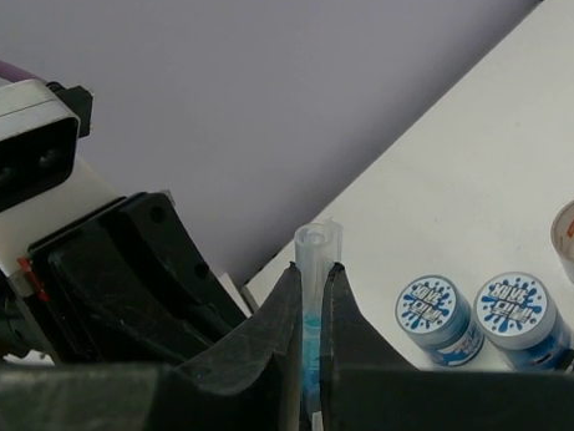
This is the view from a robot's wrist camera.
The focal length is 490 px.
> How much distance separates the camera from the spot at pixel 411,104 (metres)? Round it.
0.78 m
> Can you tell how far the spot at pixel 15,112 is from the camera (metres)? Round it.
0.18 m
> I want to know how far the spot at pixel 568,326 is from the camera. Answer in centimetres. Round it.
41 cm
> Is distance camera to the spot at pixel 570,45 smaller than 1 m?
yes
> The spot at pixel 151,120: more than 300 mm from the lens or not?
yes
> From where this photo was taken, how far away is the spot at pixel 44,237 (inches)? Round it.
8 in
